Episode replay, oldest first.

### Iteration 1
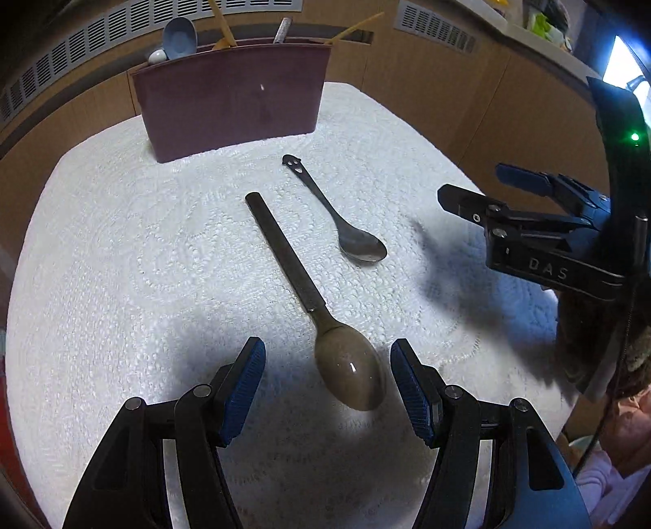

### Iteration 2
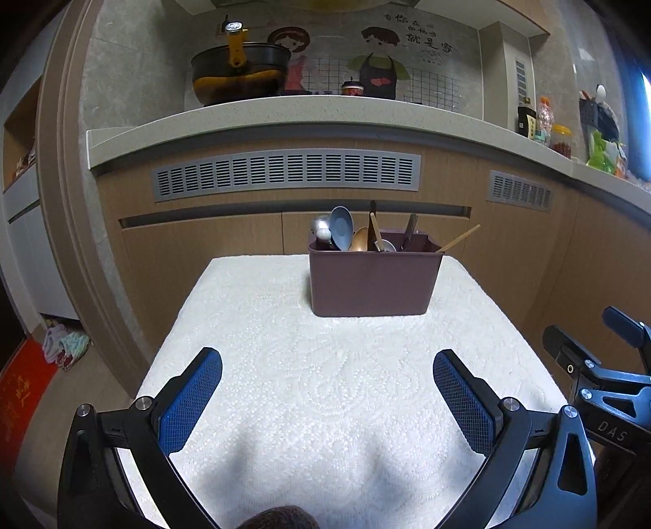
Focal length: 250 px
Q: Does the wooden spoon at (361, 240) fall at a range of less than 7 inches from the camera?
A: Nope
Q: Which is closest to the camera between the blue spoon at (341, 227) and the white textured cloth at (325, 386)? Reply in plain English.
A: The white textured cloth is nearer.
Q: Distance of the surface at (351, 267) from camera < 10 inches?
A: Nope
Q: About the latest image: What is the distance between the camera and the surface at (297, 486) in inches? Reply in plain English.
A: Around 5.9 inches.
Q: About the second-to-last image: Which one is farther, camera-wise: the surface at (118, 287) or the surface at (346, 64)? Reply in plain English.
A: I'd go with the surface at (346, 64).
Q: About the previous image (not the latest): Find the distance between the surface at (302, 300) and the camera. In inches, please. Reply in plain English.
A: Roughly 5.5 inches from the viewpoint.
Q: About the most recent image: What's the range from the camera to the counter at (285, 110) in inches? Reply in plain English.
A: Roughly 14.5 inches.
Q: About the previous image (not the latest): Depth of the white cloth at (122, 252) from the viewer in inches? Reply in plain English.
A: Roughly 5.3 inches from the viewpoint.
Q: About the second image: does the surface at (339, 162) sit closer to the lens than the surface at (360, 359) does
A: Nope
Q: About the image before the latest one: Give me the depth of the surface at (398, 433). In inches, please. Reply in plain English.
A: The camera is 4.2 inches from the surface at (398, 433).
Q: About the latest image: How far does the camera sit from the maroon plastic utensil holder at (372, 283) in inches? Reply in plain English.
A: It's roughly 12.7 inches from the lens.
